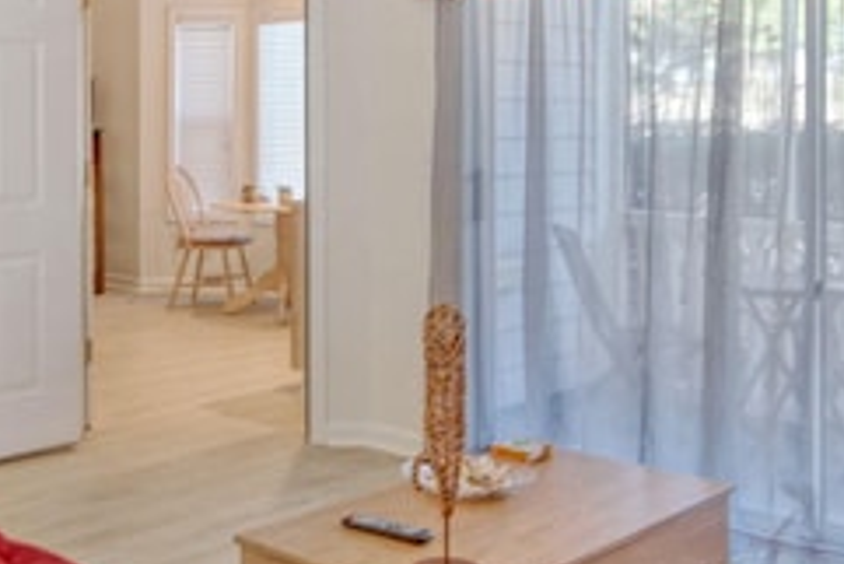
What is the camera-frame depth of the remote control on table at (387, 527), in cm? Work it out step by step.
Opposite edges: (343, 517), (432, 540)
Actual size parallel to the image plane ≈ 19.3 cm
Size in pixels = √((432 - 343)² + (540 - 517)²) = 92 px
Focal length ≈ 1250 px
Distance = focal length × actual size / size in pixels = 1250 × 19.3 / 92 = 262.2 cm
